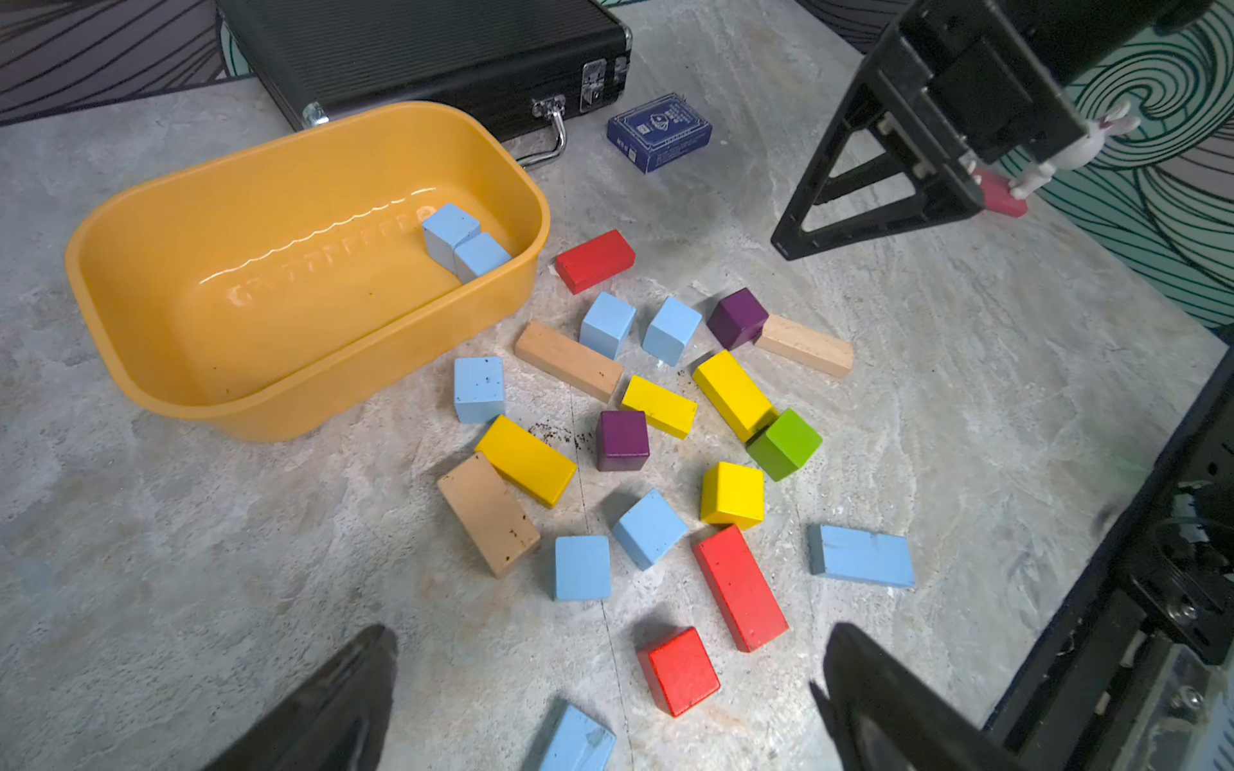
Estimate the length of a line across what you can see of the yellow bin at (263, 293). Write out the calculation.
True span ≈ 17.0 cm
Edge pixels: (275, 141), (361, 400)
Apparent span = √((361 - 275)² + (400 - 141)²) = 273 px
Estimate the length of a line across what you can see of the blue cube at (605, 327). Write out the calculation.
True span ≈ 3.8 cm
Edge pixels: (594, 350), (619, 299)
Apparent span = √((619 - 594)² + (350 - 299)²) = 57 px
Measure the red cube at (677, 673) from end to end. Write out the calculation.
True span ≈ 3.3 cm
Edge pixels: (650, 686), (709, 659)
Apparent span = √((709 - 650)² + (686 - 659)²) = 65 px
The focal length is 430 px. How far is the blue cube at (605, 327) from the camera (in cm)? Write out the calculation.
Distance = focal length · true span / apparent span = 430 · 3.8 / 57 = 28.7 cm
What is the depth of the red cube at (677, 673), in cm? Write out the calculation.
Distance = focal length · true span / apparent span = 430 · 3.3 / 65 = 21.8 cm
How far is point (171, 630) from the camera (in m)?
0.219
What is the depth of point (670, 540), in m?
0.245
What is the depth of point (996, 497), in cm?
32.5
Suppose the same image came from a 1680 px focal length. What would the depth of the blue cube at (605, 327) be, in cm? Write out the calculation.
Distance = focal length · true span / apparent span = 1680 · 3.8 / 57 = 112.0 cm
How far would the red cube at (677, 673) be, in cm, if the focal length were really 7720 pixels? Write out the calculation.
Distance = focal length · true span / apparent span = 7720 · 3.3 / 65 = 391.9 cm
